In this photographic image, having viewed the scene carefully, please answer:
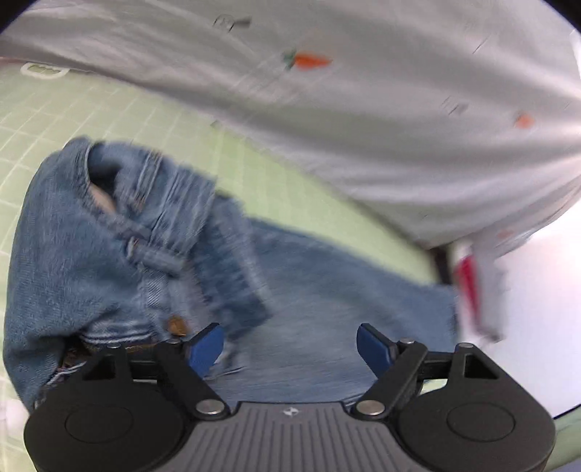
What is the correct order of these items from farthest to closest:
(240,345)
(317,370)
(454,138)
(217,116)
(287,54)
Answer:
(454,138) > (217,116) > (287,54) > (317,370) > (240,345)

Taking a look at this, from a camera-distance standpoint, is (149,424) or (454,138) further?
(454,138)

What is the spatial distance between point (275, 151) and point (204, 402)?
0.425 meters

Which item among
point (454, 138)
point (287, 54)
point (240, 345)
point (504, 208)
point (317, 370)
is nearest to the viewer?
point (240, 345)

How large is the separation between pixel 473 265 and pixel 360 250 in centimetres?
41.7

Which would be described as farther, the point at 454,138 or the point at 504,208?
the point at 504,208

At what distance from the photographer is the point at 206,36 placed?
25.9cm

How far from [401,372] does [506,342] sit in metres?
0.905

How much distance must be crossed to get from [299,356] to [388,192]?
0.402 m

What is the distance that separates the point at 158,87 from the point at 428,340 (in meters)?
0.595

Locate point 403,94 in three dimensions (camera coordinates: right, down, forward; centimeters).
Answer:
(18.1, -27.5, 35.5)

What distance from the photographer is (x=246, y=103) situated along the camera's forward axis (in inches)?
14.05

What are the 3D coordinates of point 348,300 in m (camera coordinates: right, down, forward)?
(0.069, 0.046, 0.327)

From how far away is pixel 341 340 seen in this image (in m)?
0.292

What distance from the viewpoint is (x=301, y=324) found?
0.267m

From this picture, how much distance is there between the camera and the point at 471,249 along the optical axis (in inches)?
25.76

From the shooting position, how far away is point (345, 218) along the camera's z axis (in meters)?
0.465

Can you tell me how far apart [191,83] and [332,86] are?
21.1 cm

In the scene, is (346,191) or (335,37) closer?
(335,37)

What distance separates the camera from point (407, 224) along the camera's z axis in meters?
0.586

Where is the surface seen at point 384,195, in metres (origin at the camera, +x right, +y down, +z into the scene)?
(0.186, -0.137, 0.519)

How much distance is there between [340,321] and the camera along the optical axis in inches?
11.98

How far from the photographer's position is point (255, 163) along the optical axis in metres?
0.375
